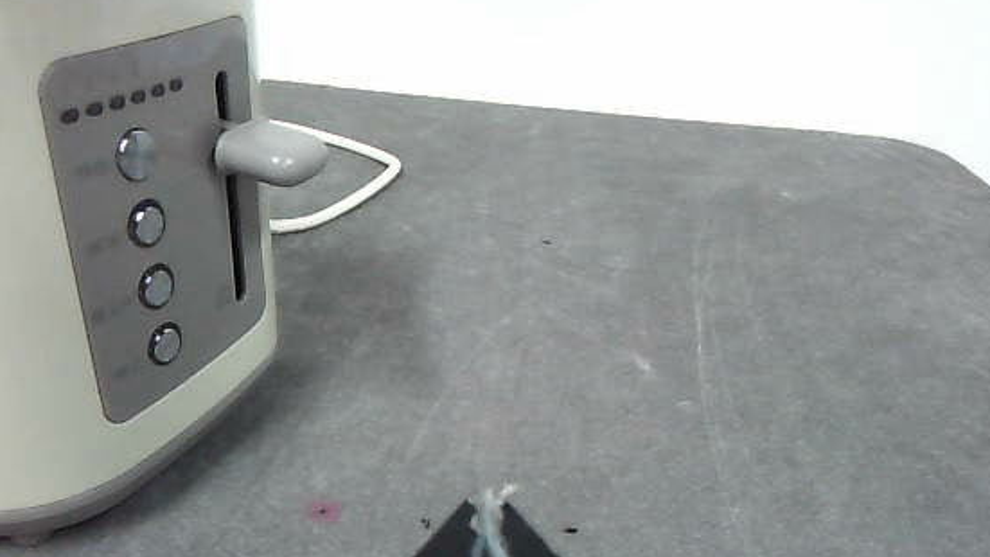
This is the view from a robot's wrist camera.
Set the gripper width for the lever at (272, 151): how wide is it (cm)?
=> 3 cm.
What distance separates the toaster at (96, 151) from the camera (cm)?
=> 21 cm.
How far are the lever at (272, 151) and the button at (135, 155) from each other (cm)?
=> 4 cm.
